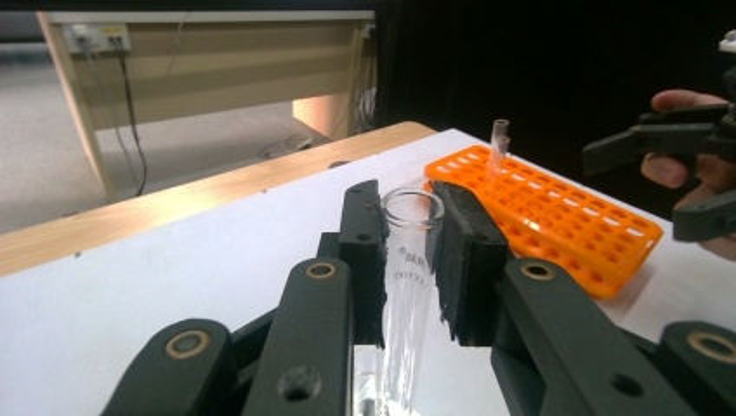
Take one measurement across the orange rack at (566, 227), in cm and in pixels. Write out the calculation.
Actual span ≈ 24.0 cm
Edges: (431, 163), (638, 266)
Span in the image = √((638 − 431)² + (266 − 163)²) = 231 px
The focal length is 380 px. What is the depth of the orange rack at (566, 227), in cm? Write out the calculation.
Depth = focal length × actual span / span in the image = 380 × 24.0 / 231 = 39.5 cm
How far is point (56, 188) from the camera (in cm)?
159.9
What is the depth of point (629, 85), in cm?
95.9
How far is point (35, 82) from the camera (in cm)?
262.1
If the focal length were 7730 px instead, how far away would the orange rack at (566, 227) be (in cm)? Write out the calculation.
Depth = focal length × actual span / span in the image = 7730 × 24.0 / 231 = 803.1 cm
